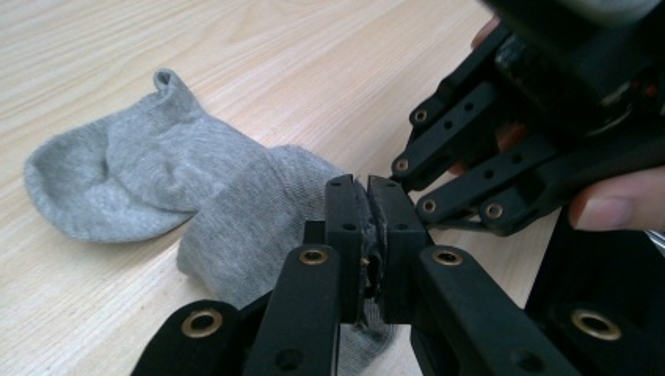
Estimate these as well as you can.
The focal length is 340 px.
Q1. distance point (129,296) and point (331,190)
I need it in millimetres.
A1. Just about 104 millimeters.

Q2. What's the z-distance of point (195,28) from the camera? I need it in millimetres.
A2. The camera is 246 millimeters from point (195,28).

Q3. Depth reading at point (65,133)? I need it in millimetres.
A3. The camera is 156 millimeters from point (65,133).

Q4. Depth check: which is nearer the camera, point (225,79) or point (510,292)?
A4. Pretty sure it's point (510,292).

Q5. From the camera, how far is point (130,185)? I need it in millimetres.
A5. 151 millimeters or so.

Q6. Out of point (129,296) and point (331,190), which is closer in?
A6. Going with point (331,190).

